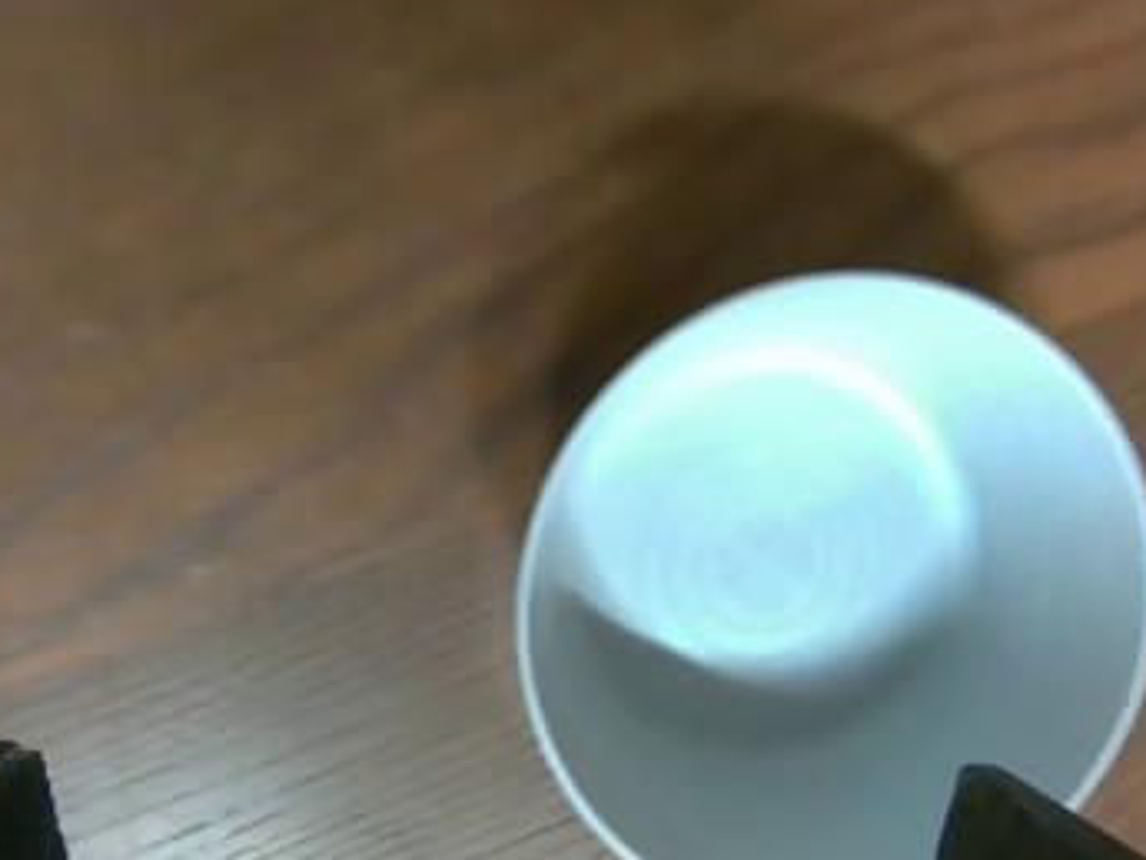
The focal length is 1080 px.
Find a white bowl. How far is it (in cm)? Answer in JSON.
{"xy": [842, 559], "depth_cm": 24.2}
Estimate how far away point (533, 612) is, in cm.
19.9
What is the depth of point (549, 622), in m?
0.216
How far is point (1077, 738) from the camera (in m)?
0.203
